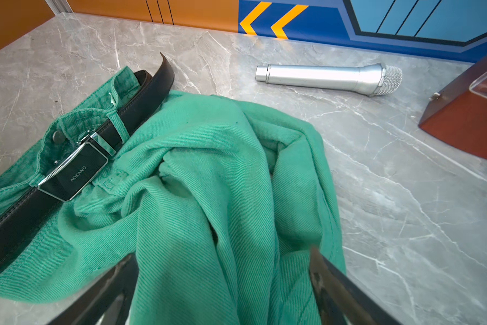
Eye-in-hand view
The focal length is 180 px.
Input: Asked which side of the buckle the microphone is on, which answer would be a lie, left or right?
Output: Left.
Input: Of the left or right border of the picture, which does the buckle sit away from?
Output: Right.
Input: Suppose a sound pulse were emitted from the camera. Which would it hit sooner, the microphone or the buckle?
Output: The buckle.
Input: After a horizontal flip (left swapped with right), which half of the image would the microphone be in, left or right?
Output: Left.
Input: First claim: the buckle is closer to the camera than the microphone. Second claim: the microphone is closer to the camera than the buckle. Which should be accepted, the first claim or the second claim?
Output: The first claim.
